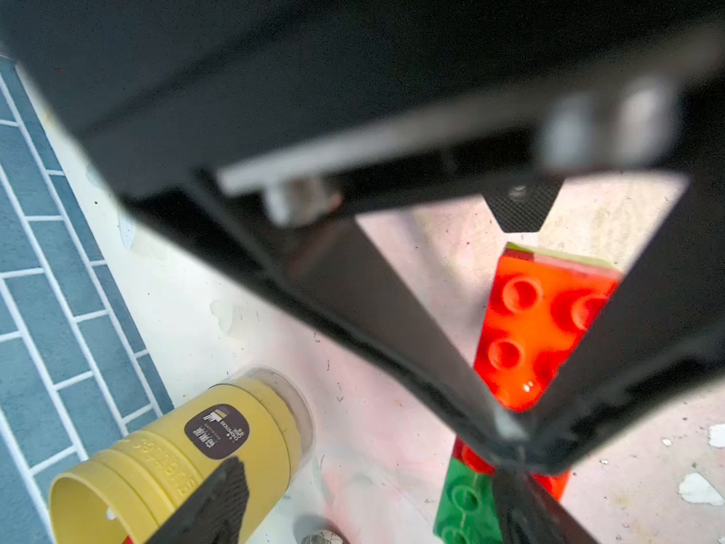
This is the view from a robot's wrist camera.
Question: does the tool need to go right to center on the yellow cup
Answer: no

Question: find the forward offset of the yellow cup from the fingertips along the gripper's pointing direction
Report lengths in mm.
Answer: 39 mm

